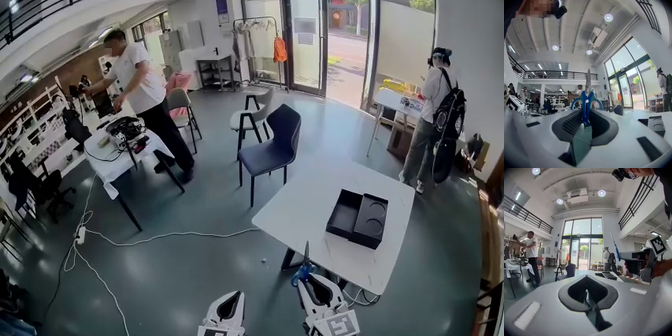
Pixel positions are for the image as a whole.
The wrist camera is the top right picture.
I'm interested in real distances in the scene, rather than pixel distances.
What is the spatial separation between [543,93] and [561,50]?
4.88 m

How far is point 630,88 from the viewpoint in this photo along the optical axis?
2627mm

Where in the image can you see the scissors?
[586,102]

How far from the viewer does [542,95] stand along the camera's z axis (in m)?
3.07

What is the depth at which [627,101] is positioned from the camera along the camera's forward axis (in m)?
2.75

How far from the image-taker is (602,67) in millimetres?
4830

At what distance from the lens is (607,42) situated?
374.9 cm

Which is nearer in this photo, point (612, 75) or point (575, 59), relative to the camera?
point (612, 75)

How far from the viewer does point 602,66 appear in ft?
16.33

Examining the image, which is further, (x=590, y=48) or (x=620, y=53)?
(x=590, y=48)

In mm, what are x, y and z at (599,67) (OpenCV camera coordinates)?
(1331, -1804, 5258)

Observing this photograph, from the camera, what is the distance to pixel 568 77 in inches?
180.18

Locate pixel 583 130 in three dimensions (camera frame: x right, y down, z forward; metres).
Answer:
(-0.147, 1.599, 1.318)

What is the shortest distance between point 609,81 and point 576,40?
16.689 feet

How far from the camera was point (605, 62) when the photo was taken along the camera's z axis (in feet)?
16.15

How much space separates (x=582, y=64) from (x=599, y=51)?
2.46 m

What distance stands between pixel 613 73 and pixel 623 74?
3.161ft

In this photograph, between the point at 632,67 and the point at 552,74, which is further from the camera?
the point at 552,74
